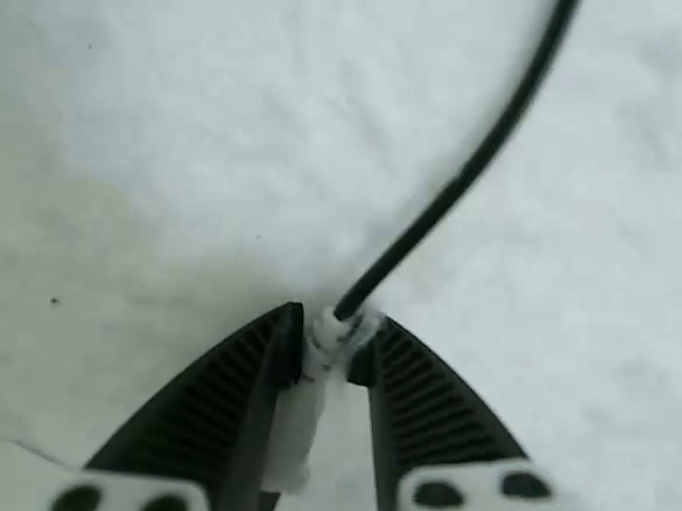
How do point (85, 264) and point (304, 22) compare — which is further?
point (85, 264)

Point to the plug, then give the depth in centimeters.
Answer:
(298, 423), 13.6 centimeters

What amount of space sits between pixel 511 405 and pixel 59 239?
0.11 meters

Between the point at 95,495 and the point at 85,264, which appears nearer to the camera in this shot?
the point at 95,495

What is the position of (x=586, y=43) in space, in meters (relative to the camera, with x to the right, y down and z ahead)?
(0.044, -0.038, 0.096)

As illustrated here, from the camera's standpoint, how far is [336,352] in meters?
0.12

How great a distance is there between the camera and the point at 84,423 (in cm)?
14.4

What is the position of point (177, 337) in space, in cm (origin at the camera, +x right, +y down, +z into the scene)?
(-4.0, 2.0, 13.0)

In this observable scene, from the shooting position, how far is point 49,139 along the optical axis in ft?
0.37

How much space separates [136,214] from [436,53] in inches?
2.84

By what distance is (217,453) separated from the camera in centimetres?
8.5

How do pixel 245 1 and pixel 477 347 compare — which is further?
pixel 477 347

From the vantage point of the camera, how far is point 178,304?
0.13m

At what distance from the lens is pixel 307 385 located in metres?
0.13

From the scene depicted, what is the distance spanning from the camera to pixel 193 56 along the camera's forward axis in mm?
103

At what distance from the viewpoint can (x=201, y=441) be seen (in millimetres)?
87

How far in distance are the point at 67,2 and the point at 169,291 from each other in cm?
6.3
